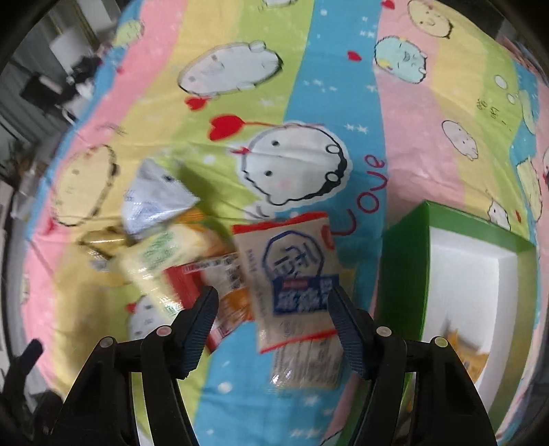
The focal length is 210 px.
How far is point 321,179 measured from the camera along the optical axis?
0.19 m

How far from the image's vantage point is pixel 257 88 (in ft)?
0.74

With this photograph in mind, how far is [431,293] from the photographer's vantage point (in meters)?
0.15

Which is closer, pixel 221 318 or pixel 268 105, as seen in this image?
pixel 221 318

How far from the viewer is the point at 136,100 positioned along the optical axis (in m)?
0.24

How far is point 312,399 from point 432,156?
289 millimetres

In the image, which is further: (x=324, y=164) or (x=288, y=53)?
(x=288, y=53)

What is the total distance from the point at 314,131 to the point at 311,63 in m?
0.15

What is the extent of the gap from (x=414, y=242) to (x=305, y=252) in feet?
0.25

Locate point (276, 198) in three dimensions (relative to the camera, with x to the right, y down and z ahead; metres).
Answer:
(0.003, -0.033, 0.186)

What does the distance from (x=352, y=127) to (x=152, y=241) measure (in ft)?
0.75

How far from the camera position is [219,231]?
0.575 feet

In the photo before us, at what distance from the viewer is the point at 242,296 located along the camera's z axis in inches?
5.75

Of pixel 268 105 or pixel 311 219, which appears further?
pixel 268 105

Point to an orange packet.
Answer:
[470, 357]

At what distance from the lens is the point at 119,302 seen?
0.17 m

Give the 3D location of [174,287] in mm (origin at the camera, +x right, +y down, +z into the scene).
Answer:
(-64, 34, 125)

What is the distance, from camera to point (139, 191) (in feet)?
0.46
